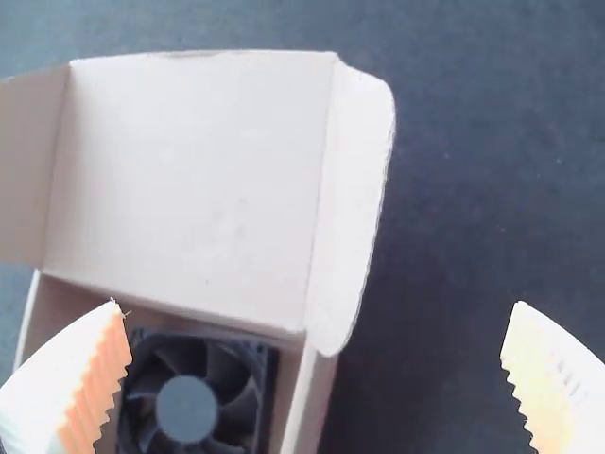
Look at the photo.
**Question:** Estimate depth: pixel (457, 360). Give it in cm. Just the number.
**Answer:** 30.4

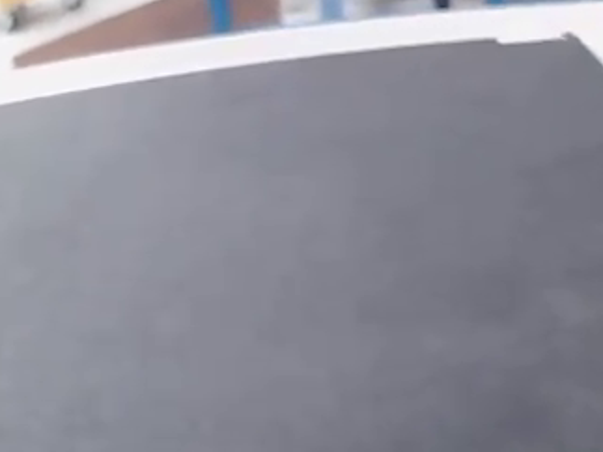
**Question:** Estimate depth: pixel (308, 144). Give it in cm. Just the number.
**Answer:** 75.4

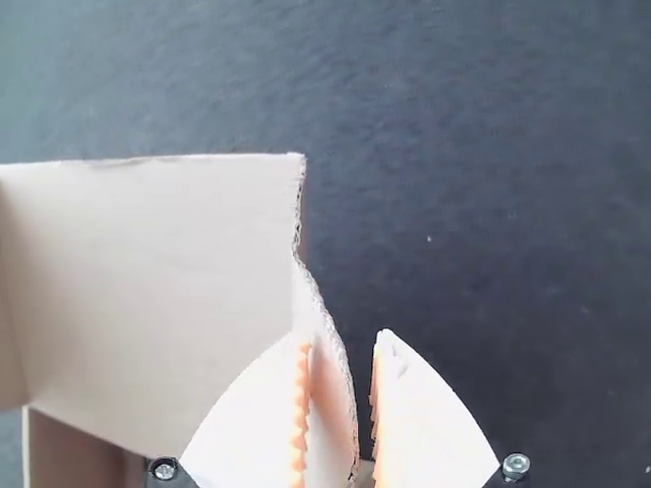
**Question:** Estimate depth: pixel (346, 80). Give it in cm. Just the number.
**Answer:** 32.3

